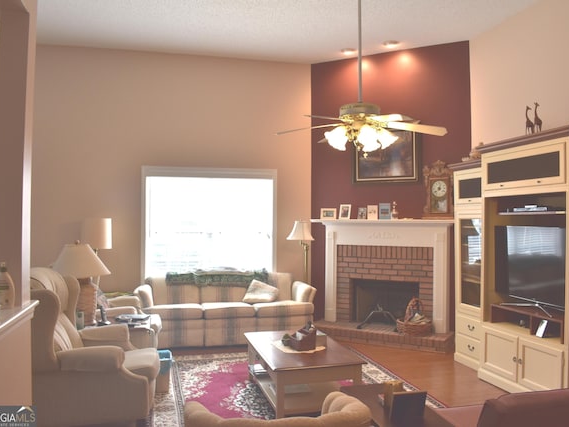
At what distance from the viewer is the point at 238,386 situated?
177 inches

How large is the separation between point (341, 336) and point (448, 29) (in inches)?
149

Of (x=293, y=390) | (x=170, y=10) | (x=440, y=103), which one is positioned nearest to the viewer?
(x=293, y=390)

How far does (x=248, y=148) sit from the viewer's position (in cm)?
684

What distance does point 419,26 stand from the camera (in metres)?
5.61

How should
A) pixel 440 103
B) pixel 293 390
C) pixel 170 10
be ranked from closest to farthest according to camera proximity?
pixel 293 390 → pixel 170 10 → pixel 440 103

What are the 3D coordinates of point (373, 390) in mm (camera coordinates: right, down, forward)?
(548, 1090, 3114)

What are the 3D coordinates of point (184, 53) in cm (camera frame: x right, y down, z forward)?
(-131, -209, 666)

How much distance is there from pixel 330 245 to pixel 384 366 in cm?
196

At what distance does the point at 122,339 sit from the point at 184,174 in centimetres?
291

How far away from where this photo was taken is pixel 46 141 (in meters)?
6.34

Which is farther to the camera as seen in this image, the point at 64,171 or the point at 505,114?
the point at 64,171

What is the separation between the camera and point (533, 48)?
16.3ft

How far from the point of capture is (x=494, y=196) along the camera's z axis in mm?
4640

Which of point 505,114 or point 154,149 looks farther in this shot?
point 154,149

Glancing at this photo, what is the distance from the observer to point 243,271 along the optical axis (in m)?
6.52

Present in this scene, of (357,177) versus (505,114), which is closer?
(505,114)

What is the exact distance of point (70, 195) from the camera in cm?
638

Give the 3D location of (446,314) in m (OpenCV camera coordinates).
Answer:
(1.90, 1.18, 5.91)

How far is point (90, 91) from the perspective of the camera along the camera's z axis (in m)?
6.43

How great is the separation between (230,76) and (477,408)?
207 inches

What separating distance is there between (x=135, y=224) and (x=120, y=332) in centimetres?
263

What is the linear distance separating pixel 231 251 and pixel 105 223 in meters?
1.67
